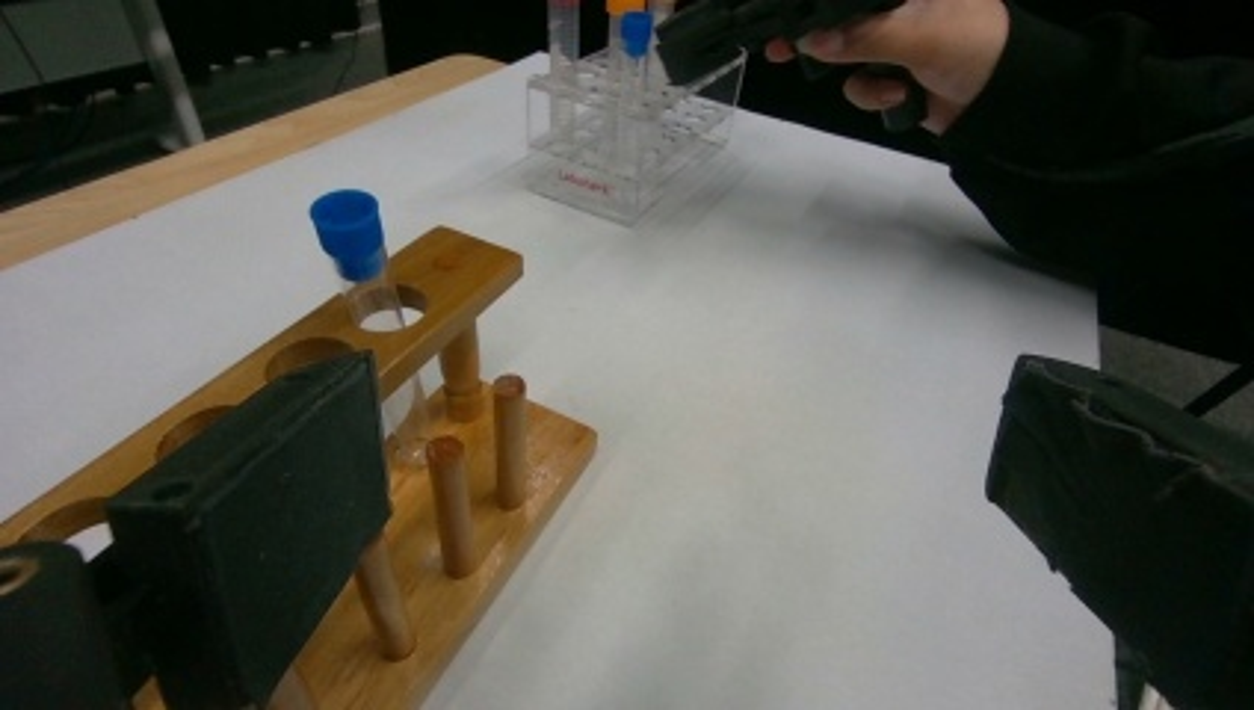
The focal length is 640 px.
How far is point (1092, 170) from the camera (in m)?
0.339
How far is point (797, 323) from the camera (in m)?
0.342
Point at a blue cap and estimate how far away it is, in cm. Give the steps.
Pixel: (347, 208)
Edges: (340, 190), (357, 280)
Span in the image = √((357 - 340)² + (280 - 190)²) = 92 px
Actual span ≈ 2.3 cm
Distance = focal length × actual span / span in the image = 640 × 2.3 / 92 = 16.0 cm
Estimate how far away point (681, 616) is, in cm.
21.5
